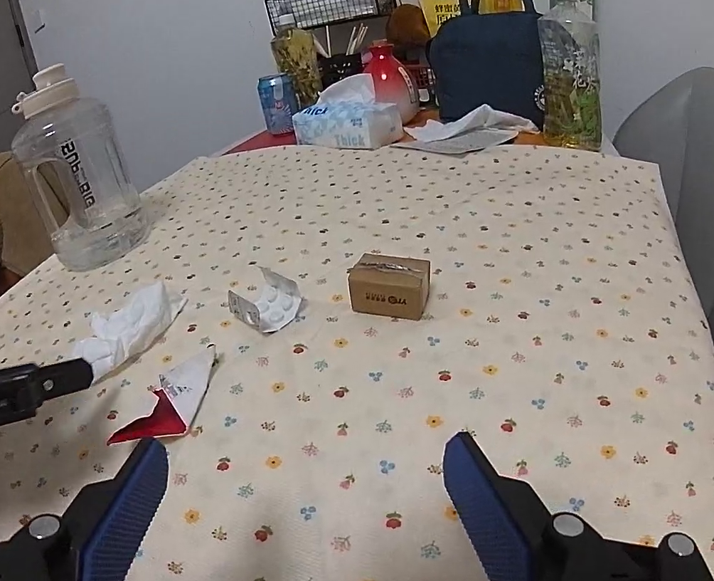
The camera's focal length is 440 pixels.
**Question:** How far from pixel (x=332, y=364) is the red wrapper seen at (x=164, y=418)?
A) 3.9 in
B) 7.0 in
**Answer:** A

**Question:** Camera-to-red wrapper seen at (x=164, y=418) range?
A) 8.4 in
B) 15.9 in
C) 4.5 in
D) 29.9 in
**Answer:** A

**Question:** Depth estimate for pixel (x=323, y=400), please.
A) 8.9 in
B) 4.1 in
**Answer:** A

